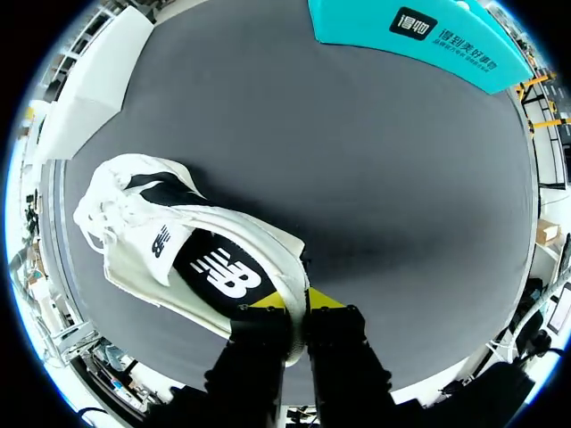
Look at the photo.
What distance is point 343,74 from the camera at (inches)? Just the number.
7.3
In this picture, how far from the camera is point 181,114 (inches)? Just the number.
7.8
At what distance from the camera does point 262,220 appear (inches)? Just the number.
8.4
How far is it from point 314,183 over to point 401,192 (inches)? Just the number.
4.3
Find the depth of point 285,118. (in inches) Just the number.
7.8
How far into the scene is point 314,183, counting from the camera (inches)? Just the number.
8.1
